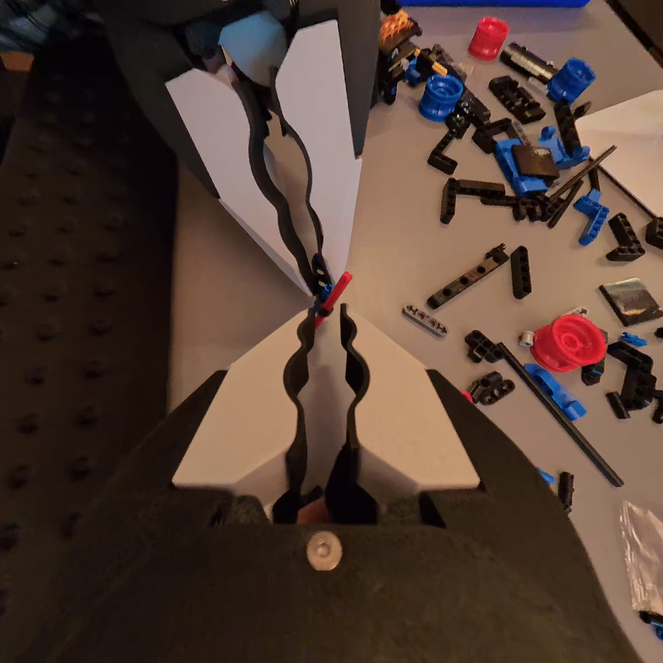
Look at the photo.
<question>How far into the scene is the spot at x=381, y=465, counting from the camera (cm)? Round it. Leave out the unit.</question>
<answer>7</answer>
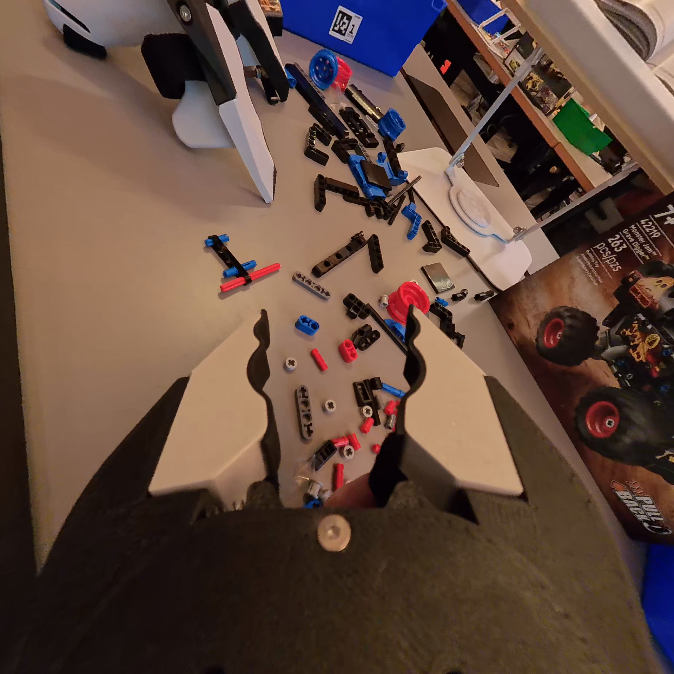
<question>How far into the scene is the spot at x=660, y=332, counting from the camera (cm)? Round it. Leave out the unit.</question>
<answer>22</answer>
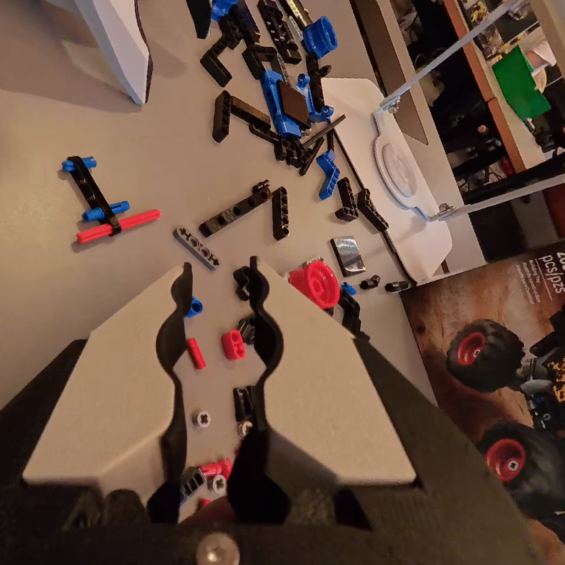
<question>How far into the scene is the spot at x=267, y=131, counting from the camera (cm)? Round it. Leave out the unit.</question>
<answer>28</answer>
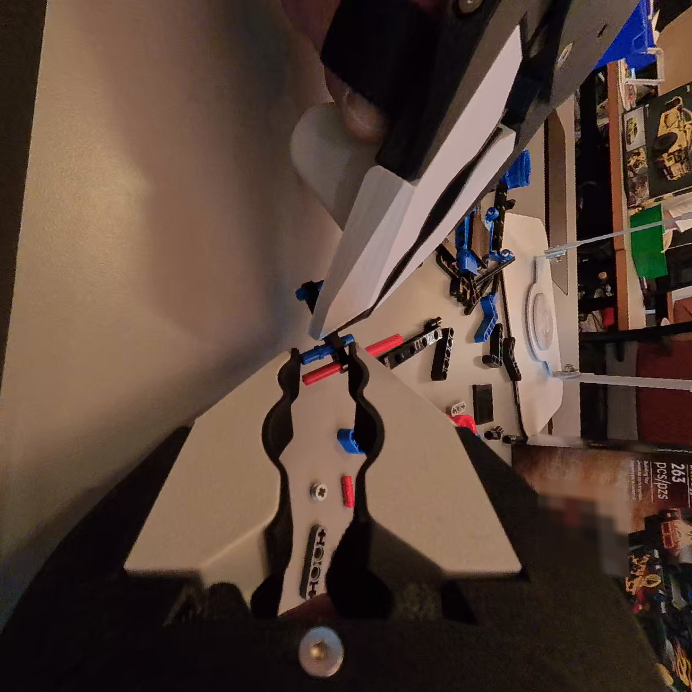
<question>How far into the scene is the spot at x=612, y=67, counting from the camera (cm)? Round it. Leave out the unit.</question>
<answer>171</answer>
